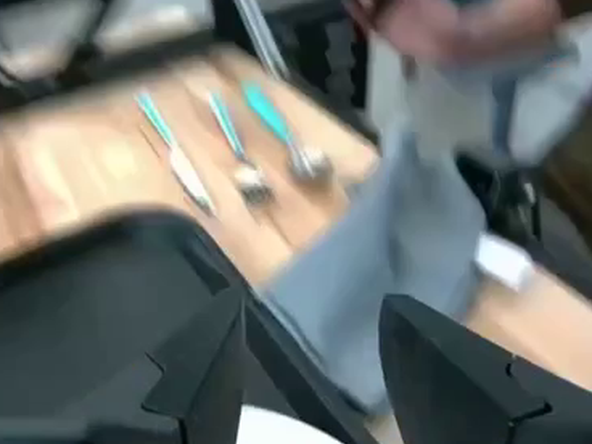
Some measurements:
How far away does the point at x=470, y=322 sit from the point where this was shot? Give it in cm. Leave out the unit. 39.0
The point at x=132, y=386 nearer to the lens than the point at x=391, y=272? Yes
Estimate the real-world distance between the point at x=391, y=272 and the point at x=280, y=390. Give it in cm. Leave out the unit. 11.8
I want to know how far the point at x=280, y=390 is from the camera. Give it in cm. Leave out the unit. 35.0
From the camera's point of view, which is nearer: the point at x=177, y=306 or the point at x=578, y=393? point at x=578, y=393
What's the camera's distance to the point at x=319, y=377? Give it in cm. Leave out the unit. 34.2
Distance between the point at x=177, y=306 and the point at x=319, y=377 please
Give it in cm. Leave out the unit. 14.2
